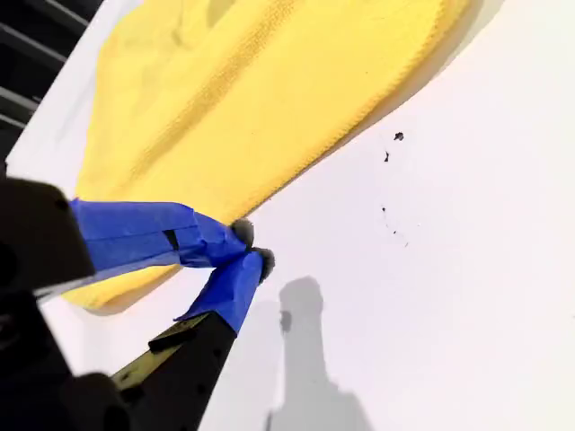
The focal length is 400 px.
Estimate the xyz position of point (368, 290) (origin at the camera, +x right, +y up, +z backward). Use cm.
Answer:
(2.7, -2.6, -14.0)

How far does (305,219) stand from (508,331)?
8.5 cm

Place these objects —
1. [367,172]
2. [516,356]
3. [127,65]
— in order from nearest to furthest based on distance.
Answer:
[516,356] → [367,172] → [127,65]

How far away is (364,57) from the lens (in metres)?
0.174

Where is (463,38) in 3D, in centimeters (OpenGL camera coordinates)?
(6.3, 6.5, -14.9)

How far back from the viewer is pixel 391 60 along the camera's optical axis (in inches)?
6.38

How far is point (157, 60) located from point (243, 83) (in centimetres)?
14.9

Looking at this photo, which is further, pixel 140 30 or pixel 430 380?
pixel 140 30

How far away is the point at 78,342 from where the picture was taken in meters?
0.268

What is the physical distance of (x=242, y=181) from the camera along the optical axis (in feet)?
0.674

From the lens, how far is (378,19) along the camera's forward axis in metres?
0.173

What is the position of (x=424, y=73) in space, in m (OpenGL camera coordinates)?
(0.051, 0.054, -0.156)

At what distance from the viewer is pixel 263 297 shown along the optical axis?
171 millimetres

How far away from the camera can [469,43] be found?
14.6cm

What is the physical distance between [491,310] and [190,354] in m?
0.082

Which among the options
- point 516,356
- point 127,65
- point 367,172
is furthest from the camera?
point 127,65

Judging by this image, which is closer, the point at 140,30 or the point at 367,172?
the point at 367,172

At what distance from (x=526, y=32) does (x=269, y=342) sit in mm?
142

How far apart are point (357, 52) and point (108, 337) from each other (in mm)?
212

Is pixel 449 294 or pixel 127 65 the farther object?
pixel 127 65

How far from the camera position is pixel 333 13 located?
7.70 inches

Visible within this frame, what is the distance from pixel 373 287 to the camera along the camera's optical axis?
0.140m

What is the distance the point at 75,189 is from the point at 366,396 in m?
0.374
